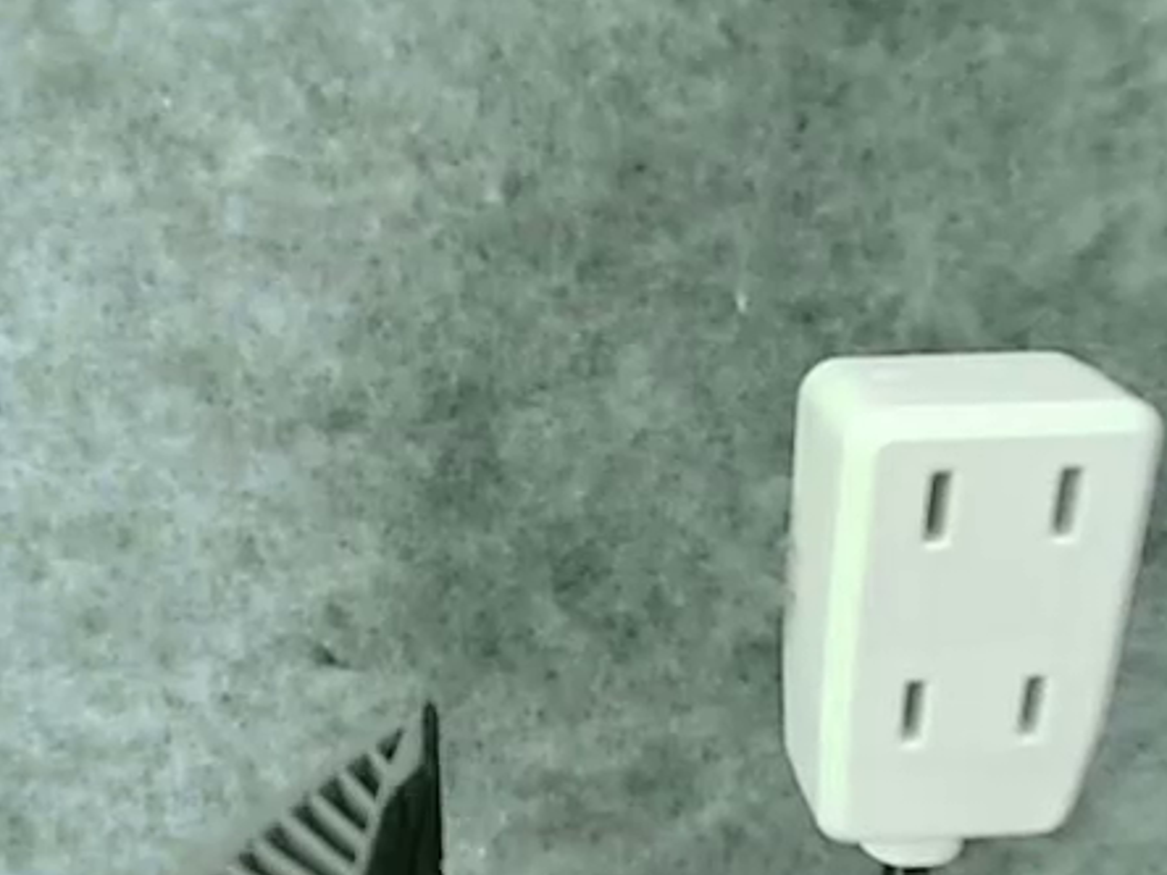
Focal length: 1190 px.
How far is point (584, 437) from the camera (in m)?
0.12
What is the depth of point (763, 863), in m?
0.13
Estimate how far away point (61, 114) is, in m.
0.11
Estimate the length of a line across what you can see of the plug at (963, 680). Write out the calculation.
Actual size ≈ 4.8 cm
Endpoints: (953, 856), (982, 355)
Size in pixels = sqrt((982 - 953)^2 + (856 - 355)^2) = 502 px
